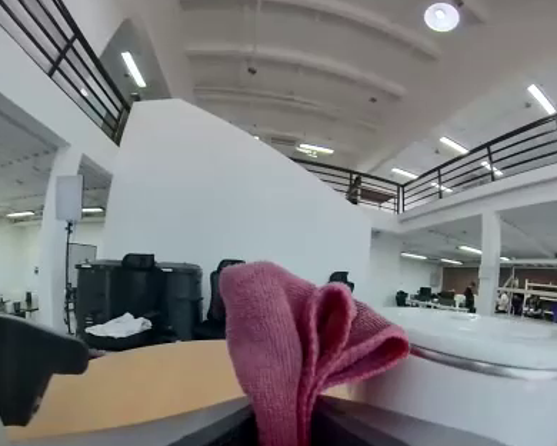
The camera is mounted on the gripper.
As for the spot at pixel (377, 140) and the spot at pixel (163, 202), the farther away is the spot at pixel (377, 140).
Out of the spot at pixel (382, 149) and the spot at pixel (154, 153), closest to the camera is the spot at pixel (154, 153).
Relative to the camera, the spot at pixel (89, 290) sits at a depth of 1.86 m.
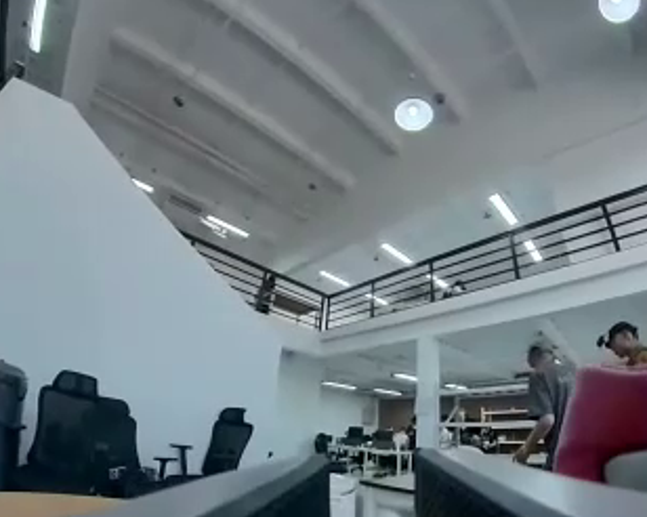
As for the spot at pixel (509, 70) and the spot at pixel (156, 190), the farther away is the spot at pixel (156, 190).
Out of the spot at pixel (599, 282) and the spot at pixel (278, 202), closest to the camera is the spot at pixel (599, 282).
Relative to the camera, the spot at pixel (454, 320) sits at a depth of 3.94 m.
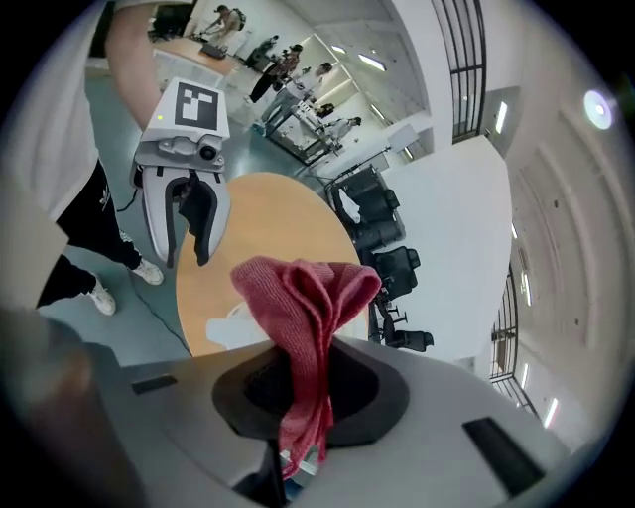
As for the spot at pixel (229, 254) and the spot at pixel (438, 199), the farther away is the spot at pixel (438, 199).
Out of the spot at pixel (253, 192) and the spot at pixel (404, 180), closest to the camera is the spot at pixel (253, 192).
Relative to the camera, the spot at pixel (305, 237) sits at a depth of 0.63 m.
